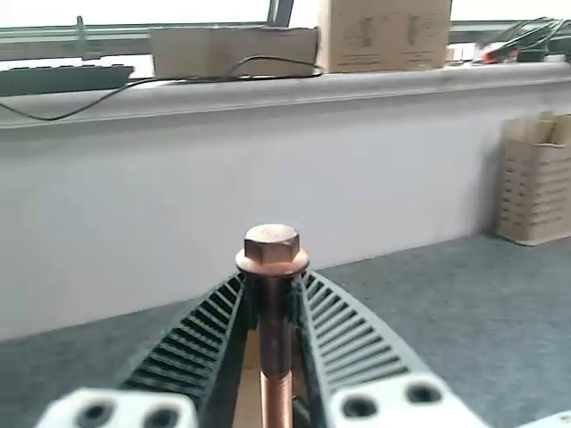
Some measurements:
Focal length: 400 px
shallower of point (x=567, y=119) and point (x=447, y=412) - Point (x=447, y=412)
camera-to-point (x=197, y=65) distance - 0.464 metres
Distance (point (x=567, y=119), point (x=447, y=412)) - 0.745 metres
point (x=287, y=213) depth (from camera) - 0.547 metres
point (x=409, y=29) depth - 0.554 metres
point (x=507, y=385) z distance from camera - 0.366 metres
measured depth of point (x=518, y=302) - 0.493 metres
